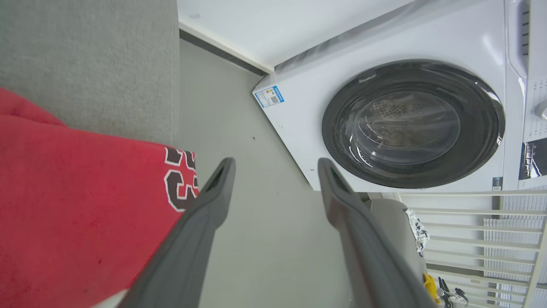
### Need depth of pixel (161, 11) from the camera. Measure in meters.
0.224 meters

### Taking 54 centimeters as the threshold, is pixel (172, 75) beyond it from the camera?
no

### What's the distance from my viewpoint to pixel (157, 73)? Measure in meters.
0.223 meters

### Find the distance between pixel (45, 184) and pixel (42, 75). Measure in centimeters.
7.9 centimeters

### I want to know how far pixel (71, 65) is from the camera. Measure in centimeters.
15.8 centimeters

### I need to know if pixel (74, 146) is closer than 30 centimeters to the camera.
yes

